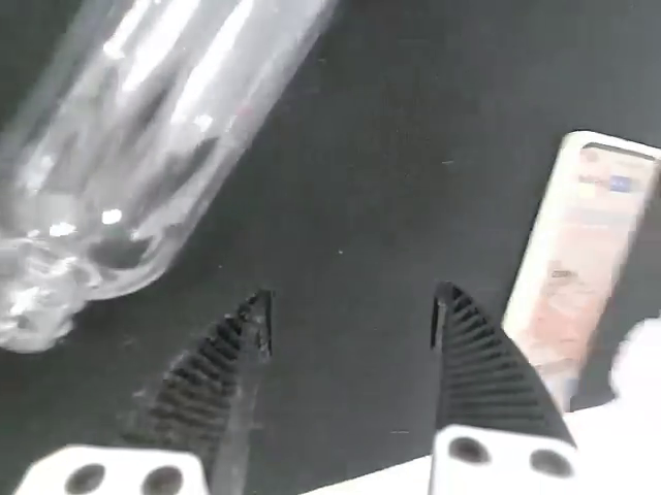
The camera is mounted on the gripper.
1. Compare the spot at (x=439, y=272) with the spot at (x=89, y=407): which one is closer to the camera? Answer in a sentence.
Between the spot at (x=439, y=272) and the spot at (x=89, y=407), the one more in the foreground is the spot at (x=89, y=407).
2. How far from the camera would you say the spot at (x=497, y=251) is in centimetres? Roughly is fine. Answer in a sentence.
Relative to the camera, the spot at (x=497, y=251) sits at a depth of 21cm.
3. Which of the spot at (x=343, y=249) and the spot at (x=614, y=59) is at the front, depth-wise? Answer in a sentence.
The nearer to the camera, of the spot at (x=343, y=249) and the spot at (x=614, y=59), is the spot at (x=343, y=249).
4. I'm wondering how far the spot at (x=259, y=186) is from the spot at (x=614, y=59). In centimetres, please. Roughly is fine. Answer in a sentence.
The spot at (x=614, y=59) and the spot at (x=259, y=186) are 17cm apart.
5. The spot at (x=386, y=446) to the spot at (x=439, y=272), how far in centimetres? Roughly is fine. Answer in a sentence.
The distance separating the spot at (x=386, y=446) and the spot at (x=439, y=272) is roughly 9cm.
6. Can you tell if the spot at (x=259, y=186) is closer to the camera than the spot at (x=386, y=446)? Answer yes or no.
Yes.
